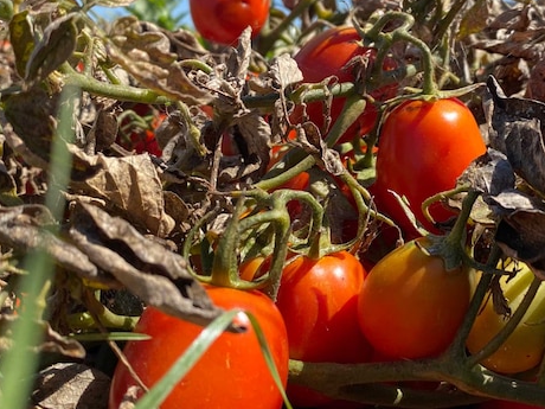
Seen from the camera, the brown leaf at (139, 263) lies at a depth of 383 millimetres.
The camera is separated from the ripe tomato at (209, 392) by 420 millimetres.
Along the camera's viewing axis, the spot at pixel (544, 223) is 412 millimetres out.
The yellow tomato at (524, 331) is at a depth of 469 millimetres.
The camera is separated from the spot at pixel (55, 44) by 398 millimetres.
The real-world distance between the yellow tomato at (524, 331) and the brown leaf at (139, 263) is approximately 157 millimetres.
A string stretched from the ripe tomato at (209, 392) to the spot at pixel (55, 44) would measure 123 millimetres.
